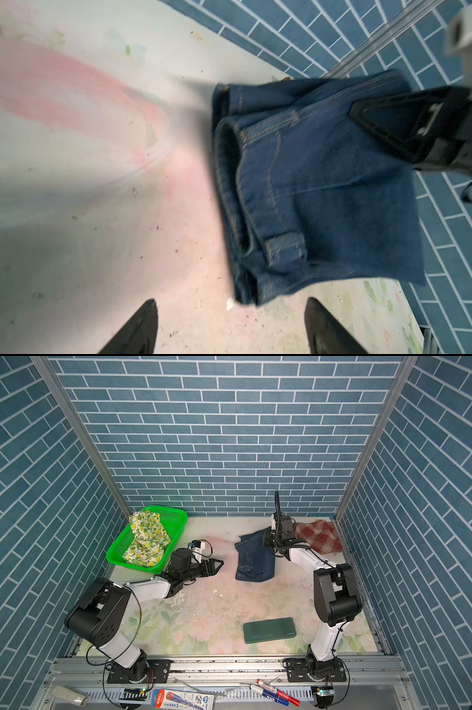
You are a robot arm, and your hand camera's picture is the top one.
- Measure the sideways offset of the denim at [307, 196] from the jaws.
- For the fingers to line up with the denim at [307, 196], the hand should shift 91 millimetres right.
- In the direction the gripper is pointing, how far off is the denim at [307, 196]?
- The approach depth from the fingertips to the denim at [307, 196] is about 138 millimetres.
